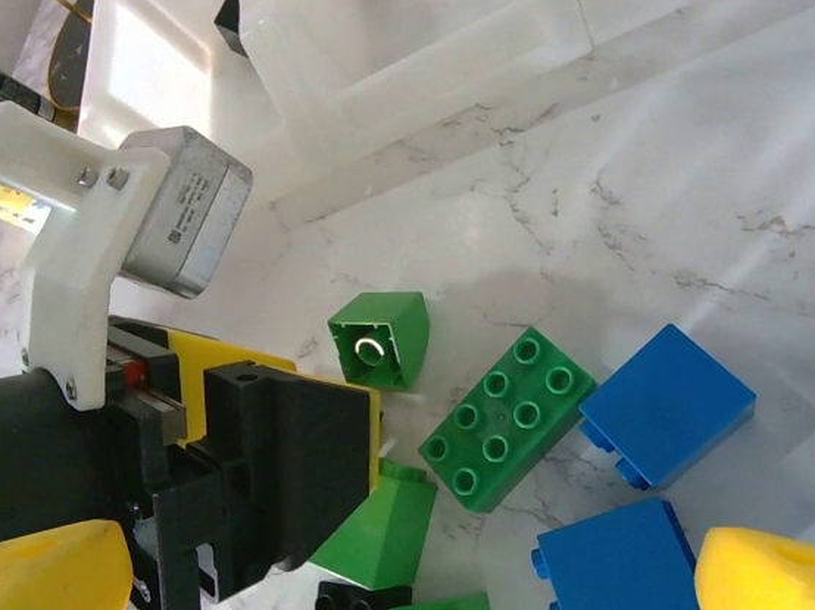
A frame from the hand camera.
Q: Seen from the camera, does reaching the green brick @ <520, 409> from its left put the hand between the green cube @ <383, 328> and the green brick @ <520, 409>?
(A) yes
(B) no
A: (A) yes
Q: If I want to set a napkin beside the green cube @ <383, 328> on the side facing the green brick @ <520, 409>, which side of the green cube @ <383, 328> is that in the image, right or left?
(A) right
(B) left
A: (A) right
